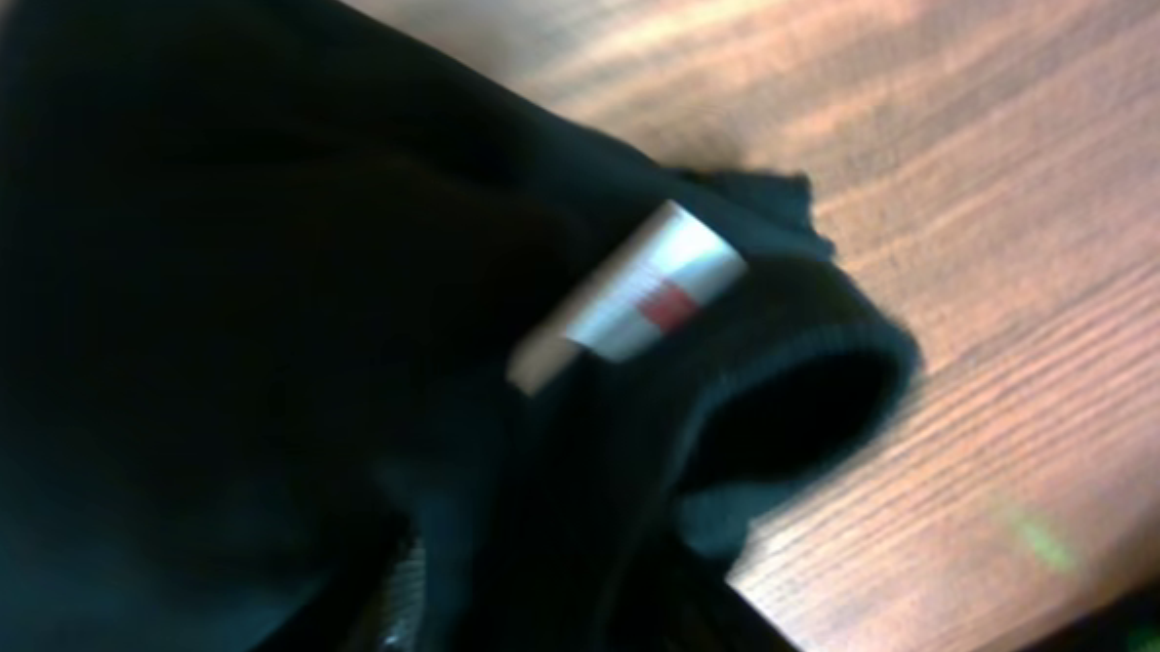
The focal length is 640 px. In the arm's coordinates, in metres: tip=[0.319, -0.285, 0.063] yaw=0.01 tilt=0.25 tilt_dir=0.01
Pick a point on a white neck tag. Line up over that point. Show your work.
White neck tag: at (631, 299)
Going straight down, the gripper lands at: (481, 402)
Error right in the picture ≈ 0.019 m
Error up in the picture ≈ 0.033 m
Picture right, in the arm's axes = (cos(yaw), sin(yaw)) = (cos(0.01), sin(0.01)) = (1.000, 0.010)
Picture up, in the arm's axes = (-sin(yaw), cos(yaw)) = (-0.010, 1.000)
Move = error right × picture right + error up × picture up = 0.019 × (1.000, 0.010) + 0.033 × (-0.010, 1.000) = (0.019, 0.033) m
Goal = tip + move = (0.319, -0.285) + (0.019, 0.033) = (0.338, -0.252) m
Distance to move = √(0.019² + 0.033²) = 0.038 m
Lined up to begin with (within 0.02 m)? 0.038 ≥ 0.02, so no
